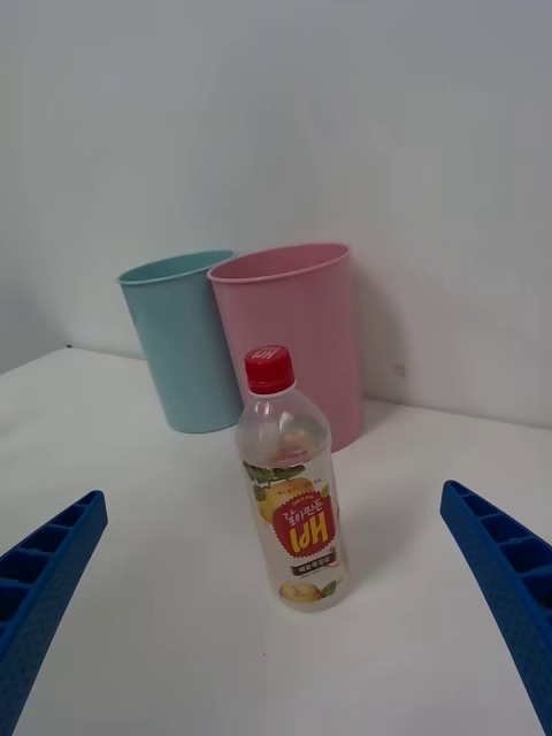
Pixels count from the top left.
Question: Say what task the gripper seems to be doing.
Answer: Reaching to grasp a bottle

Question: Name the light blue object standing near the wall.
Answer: A plastic bin

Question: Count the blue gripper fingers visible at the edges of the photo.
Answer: There are two blue gripper fingers.

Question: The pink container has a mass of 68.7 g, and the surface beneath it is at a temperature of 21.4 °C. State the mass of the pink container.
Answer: The pink container has a mass of 68.7 g.

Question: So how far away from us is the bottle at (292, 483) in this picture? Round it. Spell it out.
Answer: Thirty centimetres.

